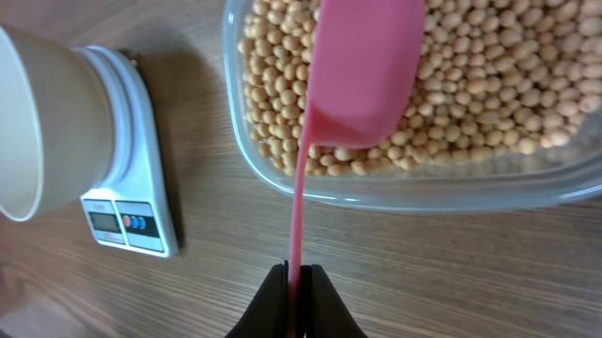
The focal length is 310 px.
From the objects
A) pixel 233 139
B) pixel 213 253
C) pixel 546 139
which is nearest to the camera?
pixel 546 139

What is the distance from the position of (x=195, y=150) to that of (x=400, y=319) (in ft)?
0.705

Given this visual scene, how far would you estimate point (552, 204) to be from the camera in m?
0.094

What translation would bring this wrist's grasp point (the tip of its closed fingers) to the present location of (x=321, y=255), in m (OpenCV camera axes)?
(0.017, 0.030, 0.131)

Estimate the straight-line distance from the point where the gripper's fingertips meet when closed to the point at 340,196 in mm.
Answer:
47

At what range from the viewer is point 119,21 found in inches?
12.21

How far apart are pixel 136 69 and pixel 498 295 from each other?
1.153 ft

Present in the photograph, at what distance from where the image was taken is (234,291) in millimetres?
282

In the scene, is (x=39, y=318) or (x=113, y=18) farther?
(x=39, y=318)

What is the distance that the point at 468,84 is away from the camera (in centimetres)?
12.6

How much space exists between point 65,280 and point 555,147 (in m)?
0.640

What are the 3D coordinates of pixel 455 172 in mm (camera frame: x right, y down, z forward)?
(62, 1, 118)

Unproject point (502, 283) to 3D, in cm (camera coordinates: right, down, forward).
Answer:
(11.3, 6.3, 16.6)

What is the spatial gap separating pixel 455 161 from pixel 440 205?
0.084ft

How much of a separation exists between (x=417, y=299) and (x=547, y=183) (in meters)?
0.125

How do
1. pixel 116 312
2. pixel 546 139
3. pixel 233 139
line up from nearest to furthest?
pixel 546 139, pixel 233 139, pixel 116 312

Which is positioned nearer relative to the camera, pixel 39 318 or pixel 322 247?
pixel 322 247

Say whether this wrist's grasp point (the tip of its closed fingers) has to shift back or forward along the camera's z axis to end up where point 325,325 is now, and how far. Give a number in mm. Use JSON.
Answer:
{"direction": "back", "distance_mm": 36}

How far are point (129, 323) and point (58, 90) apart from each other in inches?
12.70

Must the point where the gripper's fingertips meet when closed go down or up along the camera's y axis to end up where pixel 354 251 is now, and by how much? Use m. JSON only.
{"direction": "down", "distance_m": 0.022}

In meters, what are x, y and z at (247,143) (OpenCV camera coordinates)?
(-0.025, -0.013, 0.151)

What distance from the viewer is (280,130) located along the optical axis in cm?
14.0

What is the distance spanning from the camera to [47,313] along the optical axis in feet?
1.851

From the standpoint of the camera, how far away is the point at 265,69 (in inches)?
5.58

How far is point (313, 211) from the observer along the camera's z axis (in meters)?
0.223

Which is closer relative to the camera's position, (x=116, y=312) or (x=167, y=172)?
(x=167, y=172)

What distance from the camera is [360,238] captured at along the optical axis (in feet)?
0.678
